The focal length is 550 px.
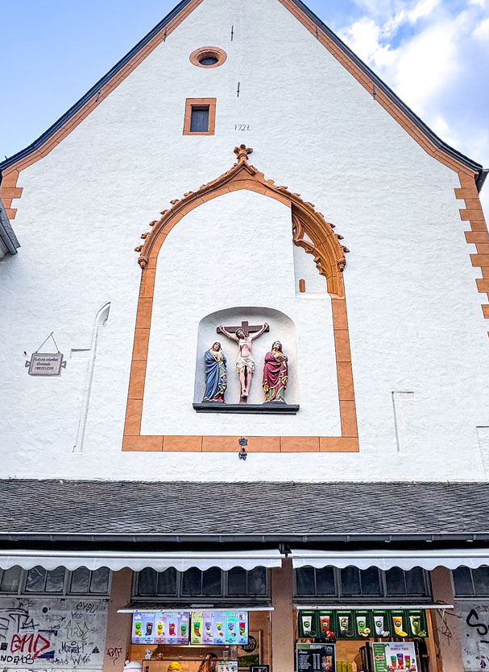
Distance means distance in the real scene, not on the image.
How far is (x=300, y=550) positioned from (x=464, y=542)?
1.67m

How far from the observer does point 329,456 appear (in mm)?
7595

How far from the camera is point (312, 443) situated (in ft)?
25.2

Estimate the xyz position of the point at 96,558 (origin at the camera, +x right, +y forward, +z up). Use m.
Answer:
(-1.49, 5.35, -2.23)

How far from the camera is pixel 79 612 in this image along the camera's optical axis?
6428mm

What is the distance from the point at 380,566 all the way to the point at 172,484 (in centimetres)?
308

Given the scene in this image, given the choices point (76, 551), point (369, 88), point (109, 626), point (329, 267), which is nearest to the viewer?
point (76, 551)

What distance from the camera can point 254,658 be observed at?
6.40 meters

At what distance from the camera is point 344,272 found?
9.15 meters

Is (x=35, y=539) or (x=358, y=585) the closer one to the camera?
(x=35, y=539)

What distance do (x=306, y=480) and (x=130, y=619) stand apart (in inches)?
112

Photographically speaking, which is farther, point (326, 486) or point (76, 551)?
point (326, 486)

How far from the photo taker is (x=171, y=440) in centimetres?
771

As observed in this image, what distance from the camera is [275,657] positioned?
6.20 metres

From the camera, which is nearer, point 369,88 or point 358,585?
point 358,585

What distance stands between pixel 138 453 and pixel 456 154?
25.5ft

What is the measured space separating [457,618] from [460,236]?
608 cm

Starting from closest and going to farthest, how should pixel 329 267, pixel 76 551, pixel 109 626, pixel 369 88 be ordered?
pixel 76 551, pixel 109 626, pixel 329 267, pixel 369 88

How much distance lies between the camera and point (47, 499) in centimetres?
661

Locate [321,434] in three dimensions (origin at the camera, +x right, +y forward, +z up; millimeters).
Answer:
(1115, 7778, -1422)

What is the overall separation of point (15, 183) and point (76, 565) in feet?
24.3

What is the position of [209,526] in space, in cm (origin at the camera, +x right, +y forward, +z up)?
(-36, 550, -197)

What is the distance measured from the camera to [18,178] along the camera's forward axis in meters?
10.2
